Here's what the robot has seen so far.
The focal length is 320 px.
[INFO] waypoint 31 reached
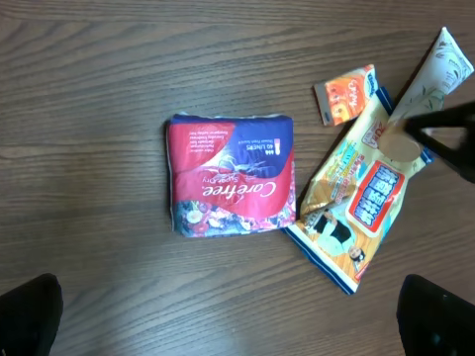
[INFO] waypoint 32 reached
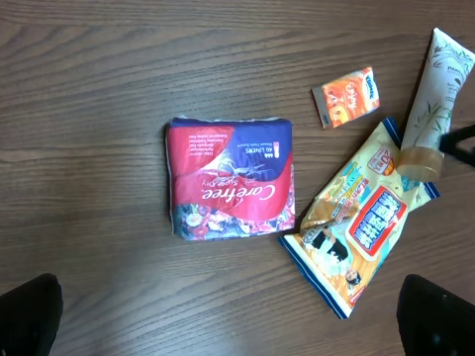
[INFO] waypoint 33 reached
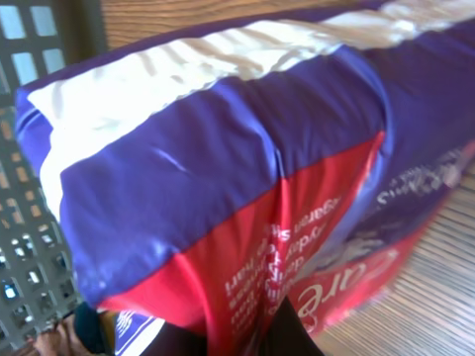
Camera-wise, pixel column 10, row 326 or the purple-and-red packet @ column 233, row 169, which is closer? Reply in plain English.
Between pixel column 10, row 326 and the purple-and-red packet @ column 233, row 169, the one closer to the camera is the purple-and-red packet @ column 233, row 169.
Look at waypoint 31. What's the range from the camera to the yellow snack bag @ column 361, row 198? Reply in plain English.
The camera is separated from the yellow snack bag @ column 361, row 198 by 39.8cm.
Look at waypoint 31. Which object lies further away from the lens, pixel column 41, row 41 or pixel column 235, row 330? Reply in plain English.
Looking at pixel column 41, row 41 and pixel column 235, row 330, the one further back is pixel column 235, row 330.
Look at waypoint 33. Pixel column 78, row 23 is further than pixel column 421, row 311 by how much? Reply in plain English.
Along the depth axis, pixel column 78, row 23 lies beyond pixel column 421, row 311 by 11.6cm.
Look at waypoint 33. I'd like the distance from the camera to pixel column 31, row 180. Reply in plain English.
Seen from the camera, pixel column 31, row 180 lies at a depth of 26.7cm.
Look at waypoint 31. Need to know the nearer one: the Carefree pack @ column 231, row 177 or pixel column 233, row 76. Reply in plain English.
Looking at the Carefree pack @ column 231, row 177 and pixel column 233, row 76, what sits nearer the lens is the Carefree pack @ column 231, row 177.
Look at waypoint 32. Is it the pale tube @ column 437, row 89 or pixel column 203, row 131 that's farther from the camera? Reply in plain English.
Checking the pale tube @ column 437, row 89 against pixel column 203, row 131, the farther from the camera turns out to be the pale tube @ column 437, row 89.
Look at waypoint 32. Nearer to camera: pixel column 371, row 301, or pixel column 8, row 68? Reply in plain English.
Looking at pixel column 371, row 301 and pixel column 8, row 68, what sits nearer the lens is pixel column 8, row 68.
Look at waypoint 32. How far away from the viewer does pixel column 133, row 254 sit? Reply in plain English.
In camera coordinates, pixel column 133, row 254 has a depth of 35.4cm.
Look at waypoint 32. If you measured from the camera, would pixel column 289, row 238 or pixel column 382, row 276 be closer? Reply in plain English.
Out of pixel column 289, row 238 and pixel column 382, row 276, closest to the camera is pixel column 289, row 238.
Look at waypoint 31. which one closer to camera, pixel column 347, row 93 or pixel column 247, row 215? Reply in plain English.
Comparing pixel column 347, row 93 and pixel column 247, row 215, the smaller distance from the camera belongs to pixel column 247, row 215.
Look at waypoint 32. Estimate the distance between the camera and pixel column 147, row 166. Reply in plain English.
Pixel column 147, row 166 has a depth from the camera of 35.2cm.
